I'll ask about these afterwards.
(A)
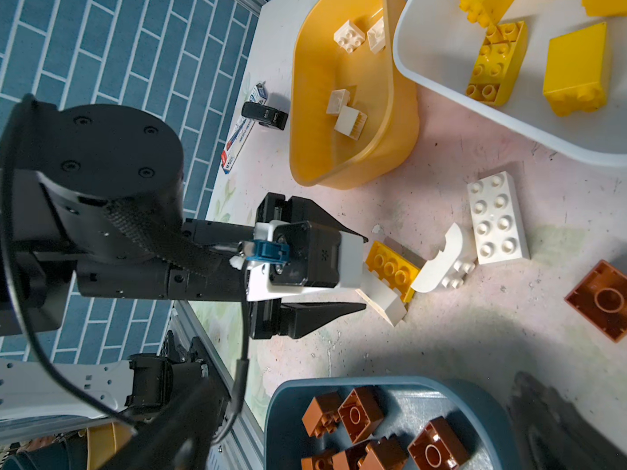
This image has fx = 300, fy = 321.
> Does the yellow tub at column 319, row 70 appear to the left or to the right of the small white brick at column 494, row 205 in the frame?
Left.
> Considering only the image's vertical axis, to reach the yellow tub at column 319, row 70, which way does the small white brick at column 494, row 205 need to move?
Up.
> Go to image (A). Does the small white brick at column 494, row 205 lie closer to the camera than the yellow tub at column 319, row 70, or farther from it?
Closer.
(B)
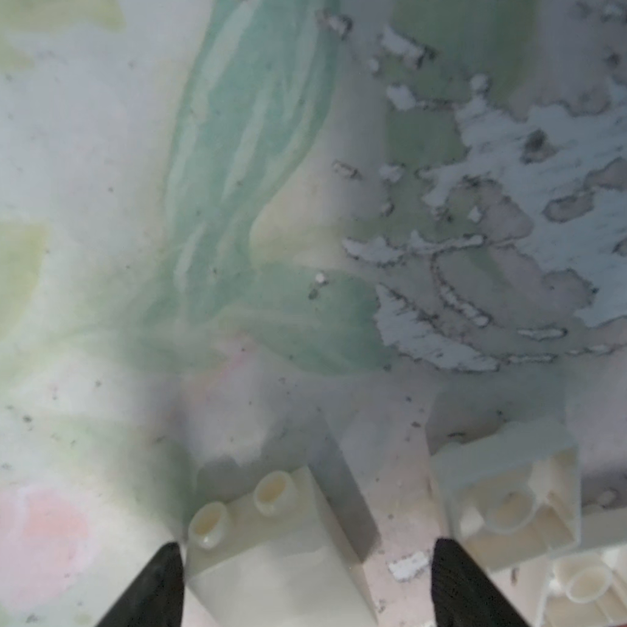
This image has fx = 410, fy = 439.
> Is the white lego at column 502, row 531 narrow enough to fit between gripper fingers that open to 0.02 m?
No.
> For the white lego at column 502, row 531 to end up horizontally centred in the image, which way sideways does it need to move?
Left.
